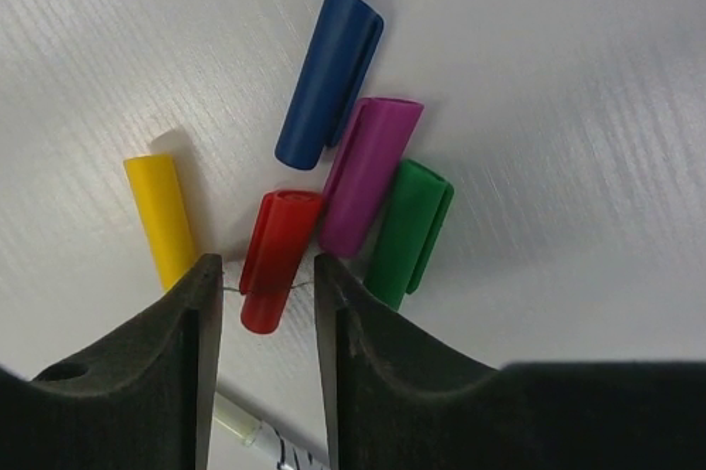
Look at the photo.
Would lifting the yellow cap near (154, 186) straight up in the picture leave it on the right side of the image?

No

After turning the image 90 degrees clockwise, is the yellow cap near (154, 186) below or above the purple cap near (381, 128)?

Above

Using top-left origin pixel coordinates, which of the blue cap near (350, 26) or the yellow cap near (154, 186) has the maximum vertical coordinate?

The yellow cap

